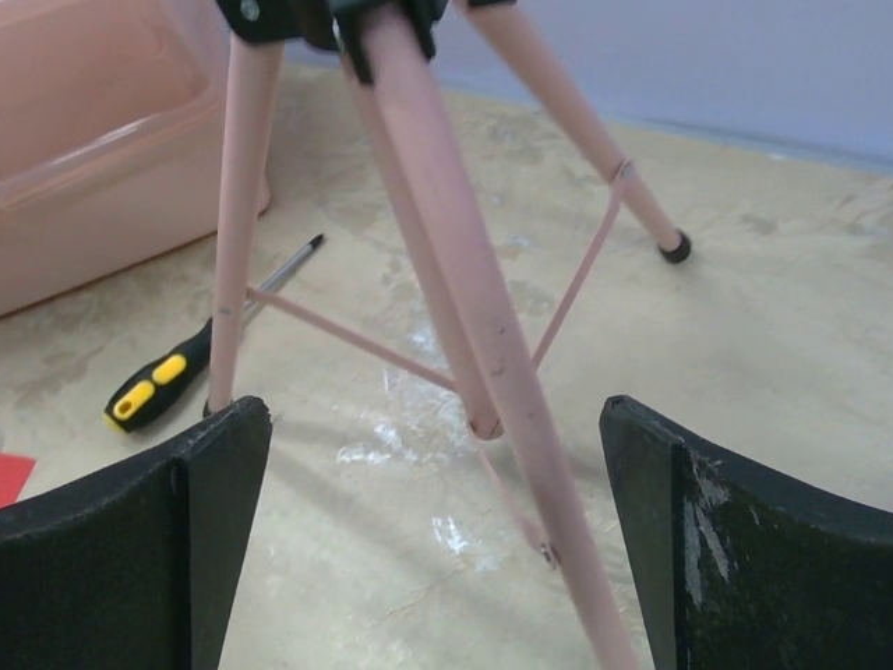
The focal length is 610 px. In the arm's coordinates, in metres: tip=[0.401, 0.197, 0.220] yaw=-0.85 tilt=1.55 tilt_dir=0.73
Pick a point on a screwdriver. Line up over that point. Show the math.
Screwdriver: pixel (152, 390)
Going straight down, the gripper lands at: (516, 609)
Error right in the image: about -0.224 m
Error up in the image: about 0.136 m
Image right, in the arm's axes = (cos(yaw), sin(yaw)) = (cos(-0.85), sin(-0.85)) = (0.660, -0.751)
Image up, in the arm's axes = (-sin(yaw), cos(yaw)) = (0.751, 0.660)
Move = error right * image right + error up * image up = -0.224 * (0.660, -0.751) + 0.136 * (0.751, 0.660) = (-0.046, 0.258) m
Target = tip + move = (0.401, 0.197) + (-0.046, 0.258) = (0.355, 0.455) m
Distance to move = sqrt((-0.046)^2 + 0.258^2) = 0.262 m
Already lined up (within 0.02 m)? 0.262 >= 0.02, so no
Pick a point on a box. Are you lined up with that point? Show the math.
Box: pixel (32, 108)
Going straight down, the gripper lands at: (516, 609)
Error right in the image: about -0.261 m
Error up in the image: about 0.262 m
Image right, in the arm's axes = (cos(yaw), sin(yaw)) = (cos(-0.85), sin(-0.85)) = (0.660, -0.751)
Image up, in the arm's axes = (-sin(yaw), cos(yaw)) = (0.751, 0.660)
Move = error right * image right + error up * image up = -0.261 * (0.660, -0.751) + 0.262 * (0.751, 0.660) = (0.025, 0.369) m
Target = tip + move = (0.401, 0.197) + (0.025, 0.369) = (0.426, 0.566) m
Distance to move = sqrt(0.025^2 + 0.369^2) = 0.370 m
Lined up (within 0.02 m)? 0.370 >= 0.02, so no
